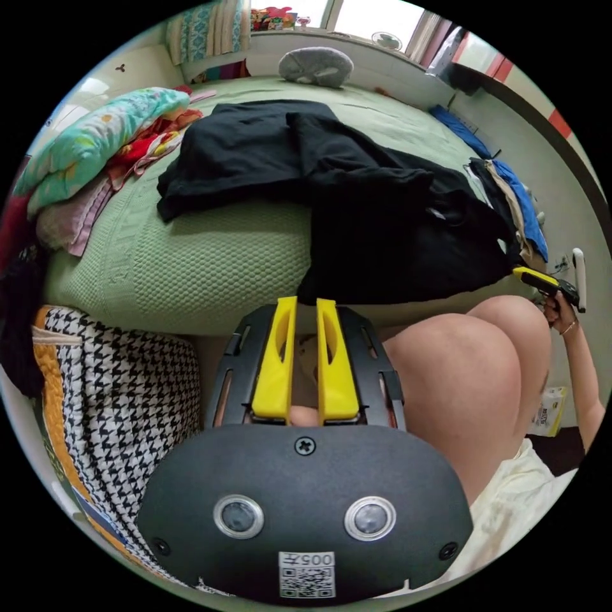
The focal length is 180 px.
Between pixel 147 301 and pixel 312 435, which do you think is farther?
pixel 147 301

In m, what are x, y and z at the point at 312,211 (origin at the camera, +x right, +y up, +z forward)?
(0.006, 0.134, 0.224)

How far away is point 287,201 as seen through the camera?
253 mm

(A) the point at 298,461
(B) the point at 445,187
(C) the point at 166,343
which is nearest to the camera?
(A) the point at 298,461

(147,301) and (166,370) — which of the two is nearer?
(147,301)

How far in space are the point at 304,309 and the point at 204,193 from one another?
226 mm

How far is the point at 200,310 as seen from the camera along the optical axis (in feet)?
0.774

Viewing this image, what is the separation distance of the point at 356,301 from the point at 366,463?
24.2 cm

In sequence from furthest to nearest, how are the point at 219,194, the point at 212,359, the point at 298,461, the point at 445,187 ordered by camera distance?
the point at 212,359 → the point at 445,187 → the point at 219,194 → the point at 298,461

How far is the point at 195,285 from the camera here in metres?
0.223

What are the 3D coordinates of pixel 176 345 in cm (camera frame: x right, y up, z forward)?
(-42.4, -11.3, 47.6)

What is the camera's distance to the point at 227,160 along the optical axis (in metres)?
0.199

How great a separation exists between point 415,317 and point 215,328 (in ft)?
1.309

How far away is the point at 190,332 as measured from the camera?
263mm

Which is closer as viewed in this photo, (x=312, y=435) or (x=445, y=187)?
(x=312, y=435)

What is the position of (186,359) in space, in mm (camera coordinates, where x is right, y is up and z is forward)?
(-420, -170, 520)

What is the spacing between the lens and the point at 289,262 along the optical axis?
0.244 m

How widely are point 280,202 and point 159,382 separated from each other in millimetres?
501

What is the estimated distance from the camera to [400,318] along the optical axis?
0.339 meters

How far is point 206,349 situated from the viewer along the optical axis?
646 mm

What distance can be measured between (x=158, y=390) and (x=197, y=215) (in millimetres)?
421

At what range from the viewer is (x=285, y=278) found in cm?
24.6

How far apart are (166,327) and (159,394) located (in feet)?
0.823
